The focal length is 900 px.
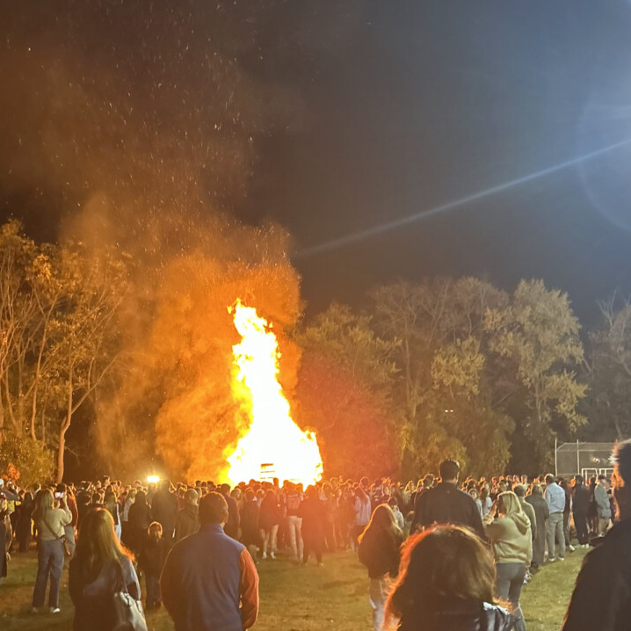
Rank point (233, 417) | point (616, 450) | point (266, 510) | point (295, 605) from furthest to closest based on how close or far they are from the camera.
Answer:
point (233, 417) → point (266, 510) → point (295, 605) → point (616, 450)

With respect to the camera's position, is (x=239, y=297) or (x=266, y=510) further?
(x=239, y=297)

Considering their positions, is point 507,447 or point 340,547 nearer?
point 340,547

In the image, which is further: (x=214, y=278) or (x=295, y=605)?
(x=214, y=278)

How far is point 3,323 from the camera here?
37998 millimetres

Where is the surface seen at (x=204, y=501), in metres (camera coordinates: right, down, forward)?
(-0.71, 1.19, 5.71)

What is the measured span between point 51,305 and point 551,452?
2620 centimetres

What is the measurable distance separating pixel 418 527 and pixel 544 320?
4213cm

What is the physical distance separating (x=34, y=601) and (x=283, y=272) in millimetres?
30880

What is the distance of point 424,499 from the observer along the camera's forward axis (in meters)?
8.81

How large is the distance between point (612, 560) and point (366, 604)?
430 inches

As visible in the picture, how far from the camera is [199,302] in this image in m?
42.3

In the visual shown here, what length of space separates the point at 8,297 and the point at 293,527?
2265cm

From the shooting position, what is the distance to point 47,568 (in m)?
12.8

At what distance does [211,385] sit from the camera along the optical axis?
1631 inches

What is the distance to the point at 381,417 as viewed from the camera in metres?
42.2

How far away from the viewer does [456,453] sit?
42.2 m

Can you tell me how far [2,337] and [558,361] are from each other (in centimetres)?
2970

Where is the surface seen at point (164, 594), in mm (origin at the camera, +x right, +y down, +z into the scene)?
(-922, 1707, 5438)

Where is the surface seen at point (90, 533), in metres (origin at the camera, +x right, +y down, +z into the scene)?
(-1.45, 1.40, 5.74)

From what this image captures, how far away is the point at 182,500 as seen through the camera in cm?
1746

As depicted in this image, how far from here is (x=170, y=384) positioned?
42552 mm

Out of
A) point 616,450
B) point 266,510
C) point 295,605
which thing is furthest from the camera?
point 266,510
